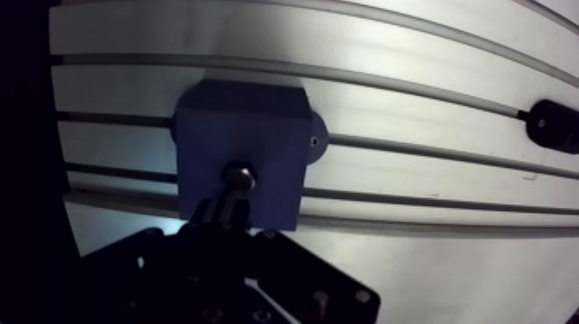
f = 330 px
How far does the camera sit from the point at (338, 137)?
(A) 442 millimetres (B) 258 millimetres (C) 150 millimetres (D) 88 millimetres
B
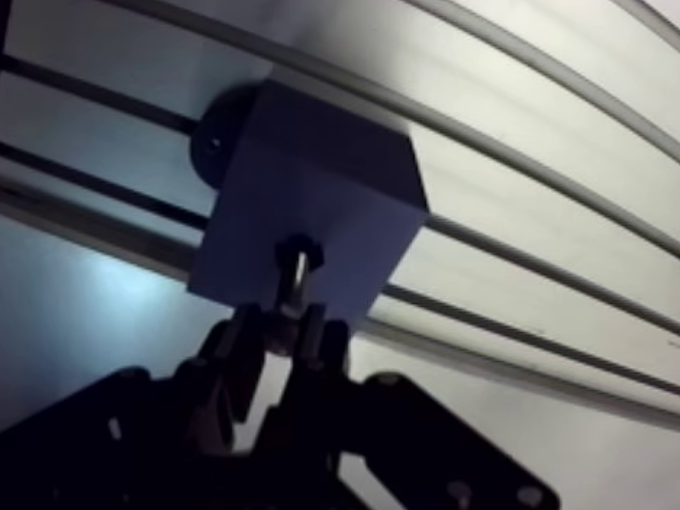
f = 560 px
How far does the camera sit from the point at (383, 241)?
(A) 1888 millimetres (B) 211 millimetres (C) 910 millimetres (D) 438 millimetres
B
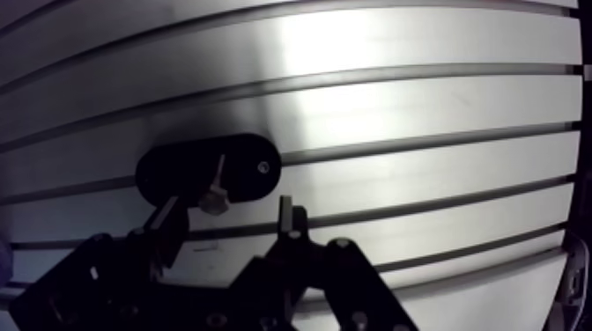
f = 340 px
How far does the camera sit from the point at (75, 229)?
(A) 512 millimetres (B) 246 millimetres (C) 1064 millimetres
B
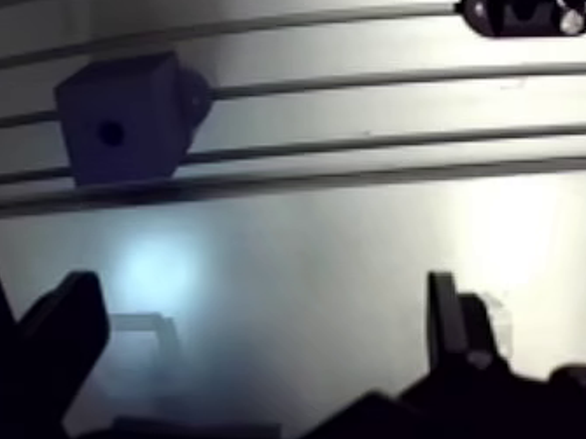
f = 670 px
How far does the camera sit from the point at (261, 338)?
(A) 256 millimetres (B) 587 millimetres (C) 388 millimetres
B
